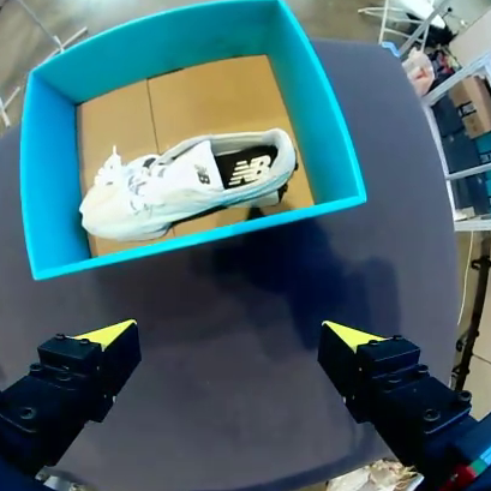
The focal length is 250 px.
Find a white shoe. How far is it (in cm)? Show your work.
Position in the image: (185, 185)
Opposite edges: (182, 140), (192, 219)
Size in the image = √((192 − 182)² + (219 − 140)²) = 80 px
Physical size ≈ 8.9 cm
Depth = focal length × physical size / size in the image = 250 × 8.9 / 80 = 27.8 cm
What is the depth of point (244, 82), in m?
0.358
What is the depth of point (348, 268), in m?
0.363
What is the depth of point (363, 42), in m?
0.365
